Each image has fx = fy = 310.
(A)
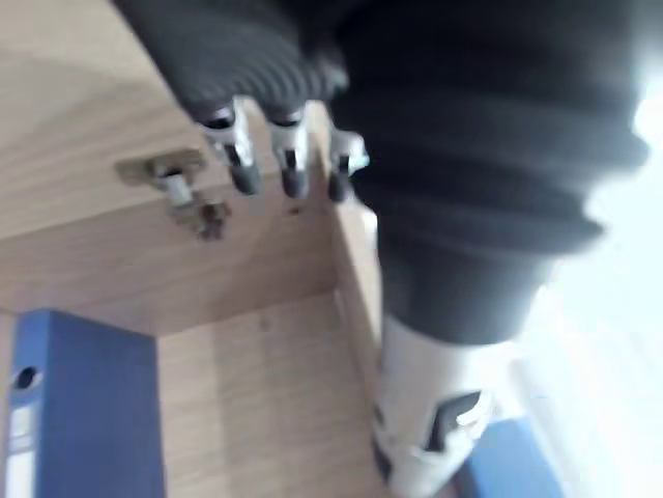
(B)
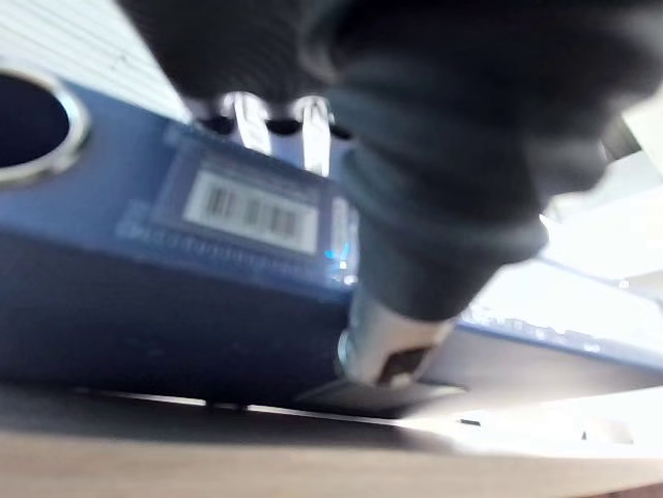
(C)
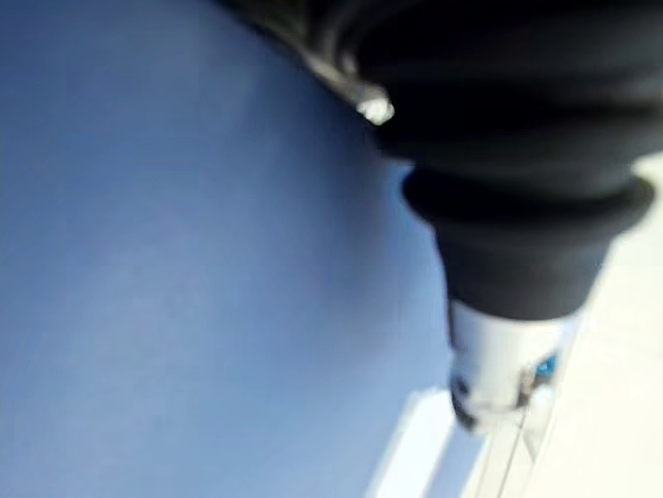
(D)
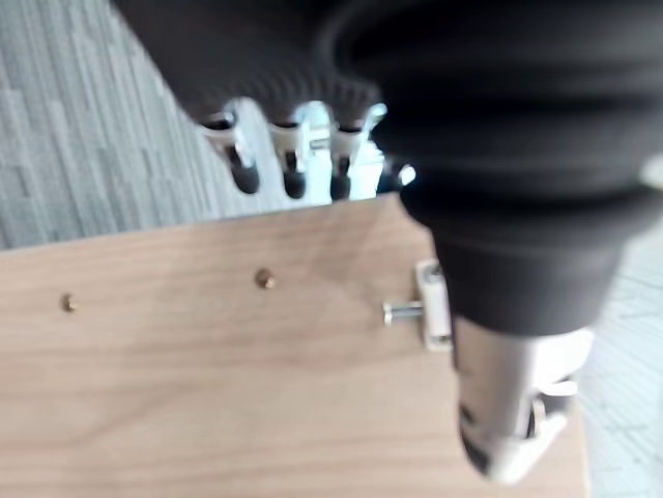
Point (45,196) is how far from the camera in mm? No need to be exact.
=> Somewhere near 723 millimetres.
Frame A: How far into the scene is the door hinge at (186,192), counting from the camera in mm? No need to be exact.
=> 210 millimetres.
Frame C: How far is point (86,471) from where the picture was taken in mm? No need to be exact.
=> I'd estimate 119 millimetres.
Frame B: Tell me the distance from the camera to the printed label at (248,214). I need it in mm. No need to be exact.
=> That's 83 millimetres.
